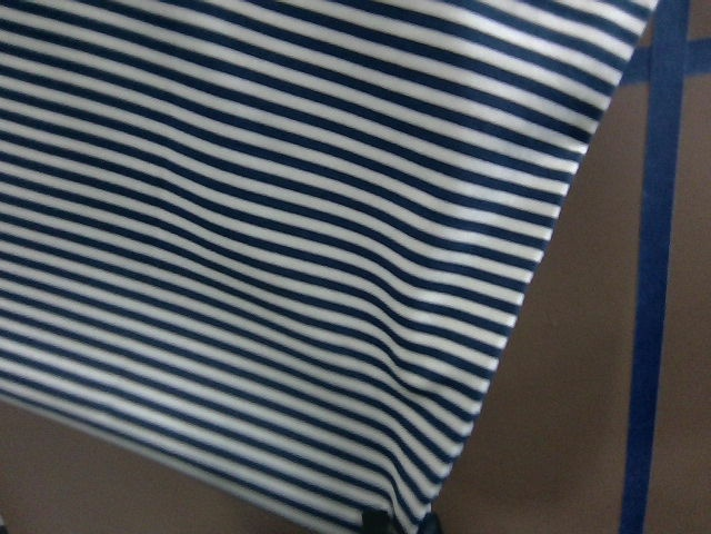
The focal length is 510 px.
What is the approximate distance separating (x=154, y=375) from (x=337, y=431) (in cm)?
7.8

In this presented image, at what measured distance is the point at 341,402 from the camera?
20.8 centimetres

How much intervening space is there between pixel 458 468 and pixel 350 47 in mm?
161

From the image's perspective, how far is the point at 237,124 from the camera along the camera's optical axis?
0.598 ft

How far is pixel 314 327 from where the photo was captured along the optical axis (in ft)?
0.648

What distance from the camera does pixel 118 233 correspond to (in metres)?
0.200

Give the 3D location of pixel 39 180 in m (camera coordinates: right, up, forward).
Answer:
(-0.119, 0.032, 0.192)

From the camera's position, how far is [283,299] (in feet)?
0.639

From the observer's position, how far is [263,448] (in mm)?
209

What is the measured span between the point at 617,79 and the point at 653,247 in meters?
0.057

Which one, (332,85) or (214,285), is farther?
(214,285)

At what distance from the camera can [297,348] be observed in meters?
0.206

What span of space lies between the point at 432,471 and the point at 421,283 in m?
0.074

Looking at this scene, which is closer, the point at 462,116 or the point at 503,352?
the point at 462,116

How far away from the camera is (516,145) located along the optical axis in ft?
0.570

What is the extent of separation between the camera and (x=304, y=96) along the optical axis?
0.587 ft

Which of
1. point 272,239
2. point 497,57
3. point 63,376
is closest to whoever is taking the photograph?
point 497,57

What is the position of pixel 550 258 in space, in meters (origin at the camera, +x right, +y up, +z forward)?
(0.070, 0.002, 0.186)

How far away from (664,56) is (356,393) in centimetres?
15.8

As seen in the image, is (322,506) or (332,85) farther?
(322,506)

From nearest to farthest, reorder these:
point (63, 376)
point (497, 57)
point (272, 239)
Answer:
point (497, 57) → point (272, 239) → point (63, 376)

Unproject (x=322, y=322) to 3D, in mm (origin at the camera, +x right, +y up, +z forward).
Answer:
(-13, -22, 196)
